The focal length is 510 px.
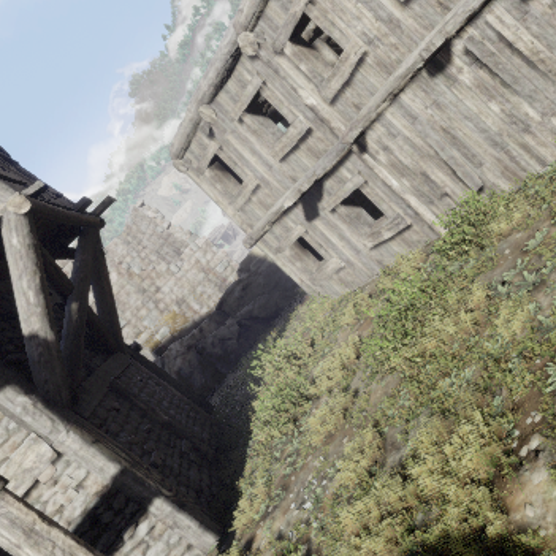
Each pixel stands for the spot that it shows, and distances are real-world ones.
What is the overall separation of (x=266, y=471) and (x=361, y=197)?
908cm

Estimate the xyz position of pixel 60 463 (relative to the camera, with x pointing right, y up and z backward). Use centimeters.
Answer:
(-319, -272, -843)

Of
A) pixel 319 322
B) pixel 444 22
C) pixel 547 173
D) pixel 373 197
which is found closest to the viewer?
pixel 444 22

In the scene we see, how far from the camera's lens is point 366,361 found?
27.5ft

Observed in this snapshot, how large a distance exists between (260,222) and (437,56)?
623 centimetres

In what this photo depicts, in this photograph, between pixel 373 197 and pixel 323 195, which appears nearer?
pixel 373 197

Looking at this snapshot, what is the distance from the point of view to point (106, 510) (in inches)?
335

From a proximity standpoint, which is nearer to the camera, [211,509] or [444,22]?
[444,22]

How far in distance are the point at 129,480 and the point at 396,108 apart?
24.0ft

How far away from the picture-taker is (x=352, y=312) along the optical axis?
10.4 metres

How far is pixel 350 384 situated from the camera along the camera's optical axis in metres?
8.42

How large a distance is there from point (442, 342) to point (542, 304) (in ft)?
4.87

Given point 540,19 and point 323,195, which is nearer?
point 540,19

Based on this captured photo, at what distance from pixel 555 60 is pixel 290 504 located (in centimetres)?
711

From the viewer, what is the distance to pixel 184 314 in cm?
2509

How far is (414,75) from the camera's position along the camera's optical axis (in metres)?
7.60

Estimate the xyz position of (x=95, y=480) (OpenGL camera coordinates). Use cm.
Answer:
(-269, -301, -848)

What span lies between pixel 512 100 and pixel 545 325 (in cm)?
390

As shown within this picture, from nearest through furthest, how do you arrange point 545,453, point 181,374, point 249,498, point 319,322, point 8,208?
point 545,453, point 8,208, point 249,498, point 319,322, point 181,374

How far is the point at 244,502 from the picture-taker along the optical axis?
8.35 meters

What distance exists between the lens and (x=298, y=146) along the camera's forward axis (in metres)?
10.2

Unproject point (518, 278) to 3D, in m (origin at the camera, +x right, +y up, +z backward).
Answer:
(3.05, 0.01, -6.10)

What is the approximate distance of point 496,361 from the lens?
17.1 feet
